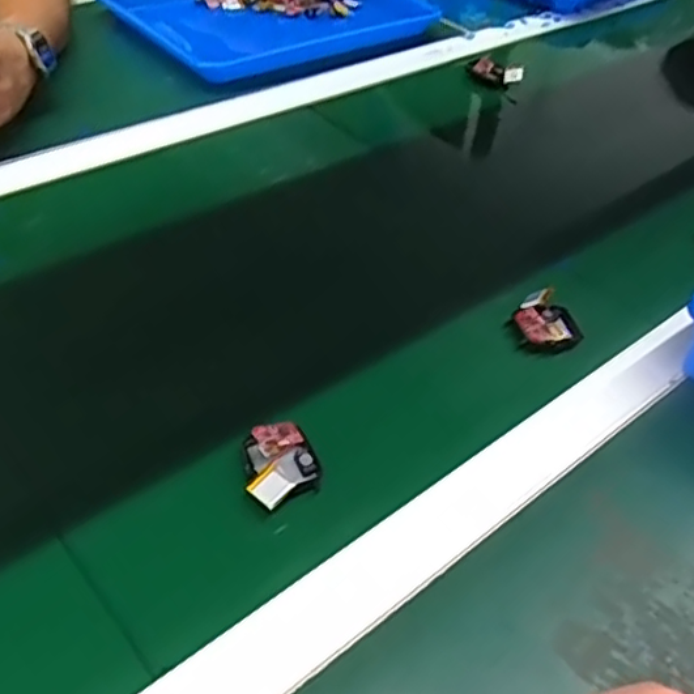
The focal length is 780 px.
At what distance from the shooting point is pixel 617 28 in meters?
1.160

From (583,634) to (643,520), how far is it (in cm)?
8.7

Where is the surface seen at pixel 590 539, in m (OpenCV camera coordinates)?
(0.133, 0.105, 0.424)

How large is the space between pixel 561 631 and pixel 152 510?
0.216m

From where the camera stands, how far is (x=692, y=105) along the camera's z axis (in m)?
1.837

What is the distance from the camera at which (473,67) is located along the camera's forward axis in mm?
851

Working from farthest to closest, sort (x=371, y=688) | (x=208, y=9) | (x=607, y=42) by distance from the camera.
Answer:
(x=607, y=42) > (x=208, y=9) > (x=371, y=688)

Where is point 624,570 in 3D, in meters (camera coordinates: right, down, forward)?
(0.147, 0.119, 0.413)

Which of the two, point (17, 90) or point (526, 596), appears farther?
point (17, 90)

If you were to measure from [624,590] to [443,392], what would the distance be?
0.154m

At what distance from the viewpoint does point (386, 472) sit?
0.455m

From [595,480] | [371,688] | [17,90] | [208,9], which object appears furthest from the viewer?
[208,9]

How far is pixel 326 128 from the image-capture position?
0.706 meters

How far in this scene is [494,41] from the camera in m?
0.933

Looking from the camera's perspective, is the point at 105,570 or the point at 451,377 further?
the point at 451,377

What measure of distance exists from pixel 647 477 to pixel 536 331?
123 mm

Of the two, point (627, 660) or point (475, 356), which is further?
point (475, 356)

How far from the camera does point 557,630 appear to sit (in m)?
0.383

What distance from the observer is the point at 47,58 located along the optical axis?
681 mm

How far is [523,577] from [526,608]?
1.7 cm

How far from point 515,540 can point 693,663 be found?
10.0 cm

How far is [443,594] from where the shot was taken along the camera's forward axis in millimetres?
379

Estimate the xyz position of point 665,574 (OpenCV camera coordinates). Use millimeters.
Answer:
(170, 121, 413)
